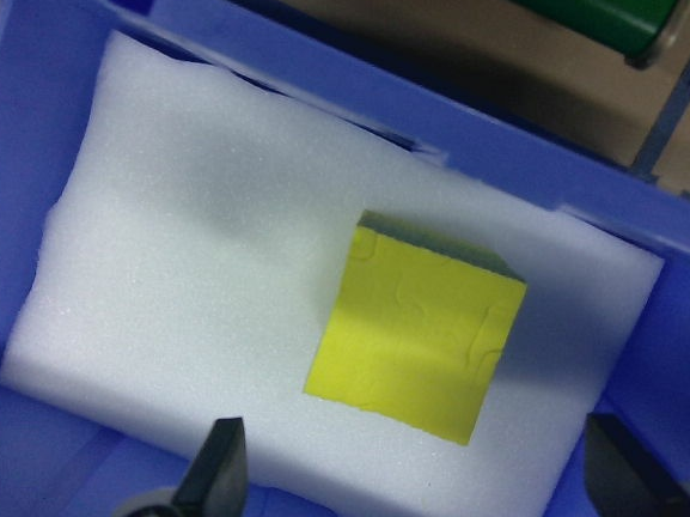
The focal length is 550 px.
- the yellow foam cube - width: 59 mm
